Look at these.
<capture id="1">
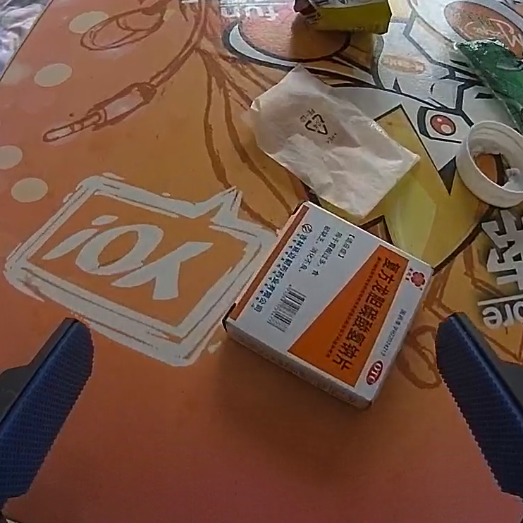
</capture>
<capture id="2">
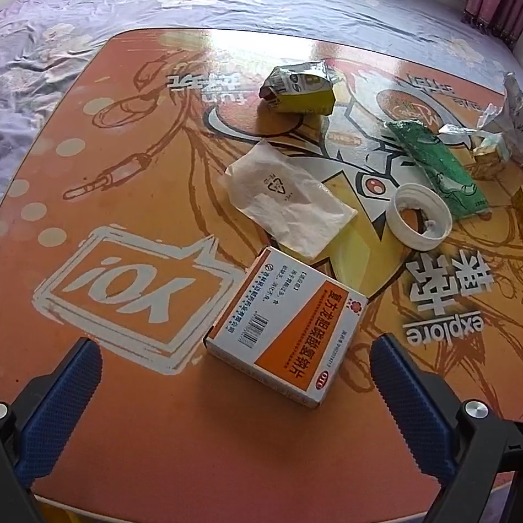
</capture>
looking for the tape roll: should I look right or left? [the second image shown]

Right

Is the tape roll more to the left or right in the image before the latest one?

Right

